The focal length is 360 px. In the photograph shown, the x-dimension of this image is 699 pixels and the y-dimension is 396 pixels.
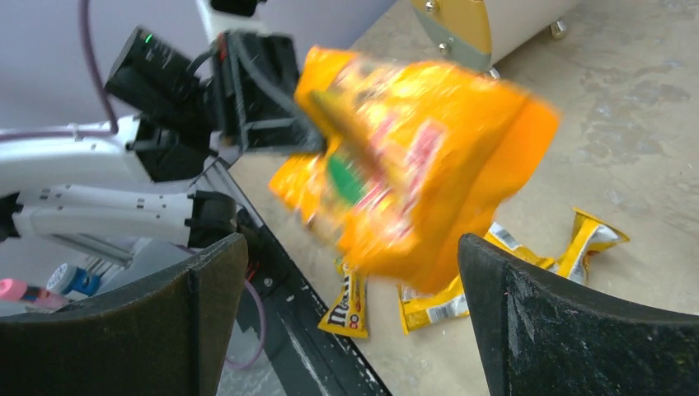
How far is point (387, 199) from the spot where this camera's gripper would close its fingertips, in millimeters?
59

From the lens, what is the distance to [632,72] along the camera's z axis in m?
0.49

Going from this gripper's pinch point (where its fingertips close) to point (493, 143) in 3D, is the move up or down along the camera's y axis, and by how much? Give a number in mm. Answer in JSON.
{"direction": "up", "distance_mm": 45}

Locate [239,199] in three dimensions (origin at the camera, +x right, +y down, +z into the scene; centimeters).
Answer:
(-24.0, -1.0, 73.4)

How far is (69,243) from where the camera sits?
700mm

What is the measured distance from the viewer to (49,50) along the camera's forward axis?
55.6 centimetres

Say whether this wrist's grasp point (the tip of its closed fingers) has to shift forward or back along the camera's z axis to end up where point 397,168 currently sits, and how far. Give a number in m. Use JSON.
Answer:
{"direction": "forward", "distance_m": 0.041}

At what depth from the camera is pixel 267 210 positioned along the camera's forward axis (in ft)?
2.23

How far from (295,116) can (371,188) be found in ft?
0.33

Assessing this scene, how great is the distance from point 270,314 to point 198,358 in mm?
479

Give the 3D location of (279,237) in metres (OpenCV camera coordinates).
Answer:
(-0.137, 0.059, 0.638)

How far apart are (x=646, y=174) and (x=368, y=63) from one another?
390 mm

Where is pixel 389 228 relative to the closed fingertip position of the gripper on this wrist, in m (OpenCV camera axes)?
(0.020, -0.001, 0.048)

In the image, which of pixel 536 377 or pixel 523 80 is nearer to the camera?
pixel 536 377

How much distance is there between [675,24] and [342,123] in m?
0.56

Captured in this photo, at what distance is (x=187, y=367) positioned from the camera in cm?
9.6

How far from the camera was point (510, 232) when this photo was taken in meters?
0.46

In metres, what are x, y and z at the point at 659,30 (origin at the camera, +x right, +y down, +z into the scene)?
(0.425, -0.243, 0.497)

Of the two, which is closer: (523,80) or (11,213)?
(11,213)

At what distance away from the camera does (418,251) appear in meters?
0.19

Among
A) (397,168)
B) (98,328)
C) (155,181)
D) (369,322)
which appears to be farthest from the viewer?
(369,322)

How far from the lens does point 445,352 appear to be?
1.400 feet

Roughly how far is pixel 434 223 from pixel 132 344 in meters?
0.15

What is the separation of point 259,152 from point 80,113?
1.730ft

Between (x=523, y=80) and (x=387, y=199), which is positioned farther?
(x=523, y=80)

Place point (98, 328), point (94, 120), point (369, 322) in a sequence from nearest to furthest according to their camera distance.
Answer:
1. point (98, 328)
2. point (369, 322)
3. point (94, 120)

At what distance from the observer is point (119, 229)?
0.48 metres
